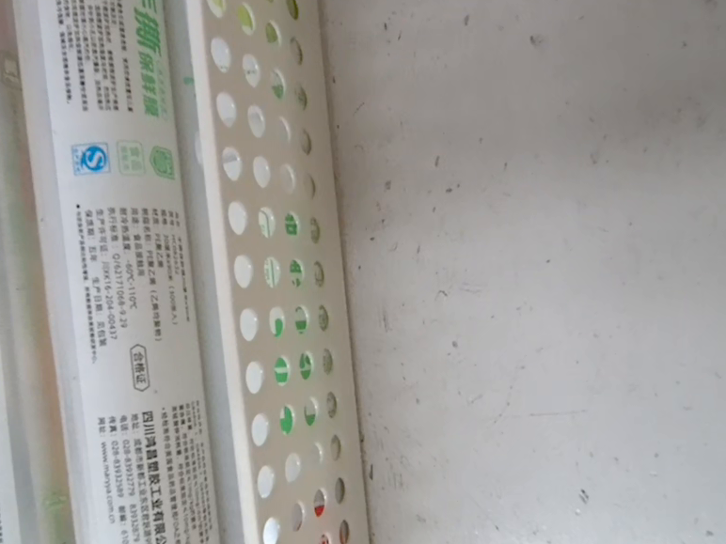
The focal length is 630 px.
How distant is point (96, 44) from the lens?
0.19m

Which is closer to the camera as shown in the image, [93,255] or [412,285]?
[93,255]

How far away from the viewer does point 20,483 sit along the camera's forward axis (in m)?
0.22

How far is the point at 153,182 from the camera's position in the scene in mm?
192

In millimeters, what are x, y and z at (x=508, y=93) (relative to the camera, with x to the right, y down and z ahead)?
(46, -53, 223)

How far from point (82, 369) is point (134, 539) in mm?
51

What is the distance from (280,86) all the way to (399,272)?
0.238 feet

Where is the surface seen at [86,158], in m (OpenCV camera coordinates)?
(-0.082, -0.031, 0.184)

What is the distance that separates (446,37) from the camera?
0.23m

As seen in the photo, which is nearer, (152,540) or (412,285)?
(152,540)

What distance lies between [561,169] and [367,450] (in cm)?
11.5

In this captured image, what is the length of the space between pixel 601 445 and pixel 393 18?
0.15 metres

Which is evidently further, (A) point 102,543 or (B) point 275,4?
(B) point 275,4

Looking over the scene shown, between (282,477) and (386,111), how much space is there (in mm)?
128

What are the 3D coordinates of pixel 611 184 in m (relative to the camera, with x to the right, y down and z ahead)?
(0.075, -0.023, 0.209)

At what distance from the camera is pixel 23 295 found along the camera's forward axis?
0.760 ft

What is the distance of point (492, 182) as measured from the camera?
0.22 m

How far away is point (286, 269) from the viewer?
204mm

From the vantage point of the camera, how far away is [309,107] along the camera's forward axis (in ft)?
0.78

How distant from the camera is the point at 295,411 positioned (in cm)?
19.8

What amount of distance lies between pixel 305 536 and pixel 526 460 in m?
0.08
